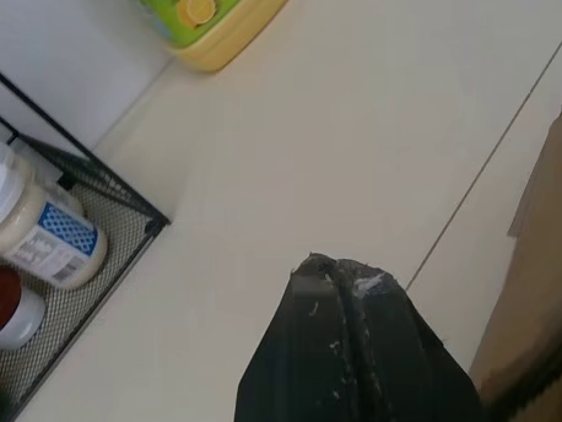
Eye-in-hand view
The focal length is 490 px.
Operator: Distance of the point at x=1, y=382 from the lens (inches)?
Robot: Approx. 14.3 in
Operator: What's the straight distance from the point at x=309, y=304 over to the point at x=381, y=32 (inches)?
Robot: Approx. 14.3 in
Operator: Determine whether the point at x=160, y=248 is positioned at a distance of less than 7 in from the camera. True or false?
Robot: False
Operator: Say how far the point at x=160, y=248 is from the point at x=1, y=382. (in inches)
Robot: Approx. 6.2 in
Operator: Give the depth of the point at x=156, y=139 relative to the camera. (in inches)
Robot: Approx. 18.2 in
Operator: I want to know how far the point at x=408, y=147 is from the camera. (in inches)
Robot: Approx. 12.0 in
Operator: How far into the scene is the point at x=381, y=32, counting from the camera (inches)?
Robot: Approx. 15.4 in
